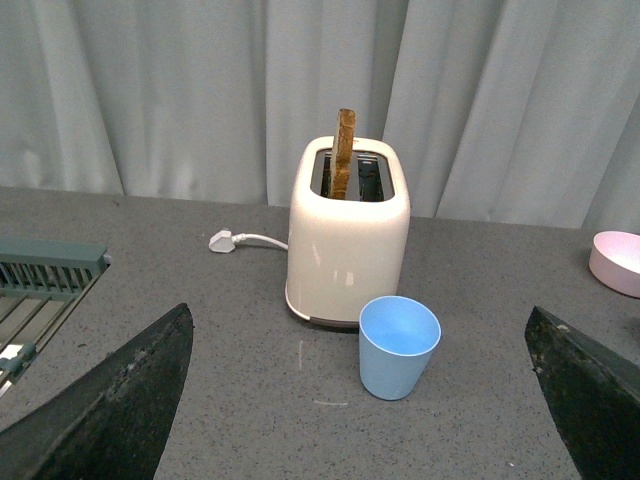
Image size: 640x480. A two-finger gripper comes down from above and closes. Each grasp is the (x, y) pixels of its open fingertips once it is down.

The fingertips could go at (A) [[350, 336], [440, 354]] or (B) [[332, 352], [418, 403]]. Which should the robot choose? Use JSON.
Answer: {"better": "A", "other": "slips"}

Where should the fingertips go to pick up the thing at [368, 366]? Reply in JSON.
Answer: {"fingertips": [[351, 329], [441, 354]]}

